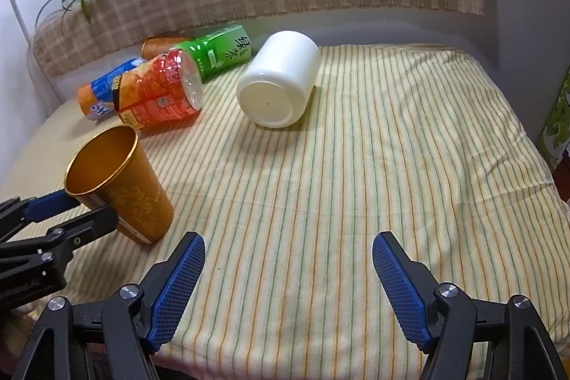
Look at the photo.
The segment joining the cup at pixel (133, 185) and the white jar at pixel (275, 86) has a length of 143mm.
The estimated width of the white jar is 64mm.
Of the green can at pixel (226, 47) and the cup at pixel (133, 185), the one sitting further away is the green can.
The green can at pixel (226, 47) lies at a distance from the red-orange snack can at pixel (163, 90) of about 136mm.
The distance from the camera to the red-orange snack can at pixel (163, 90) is 267mm.
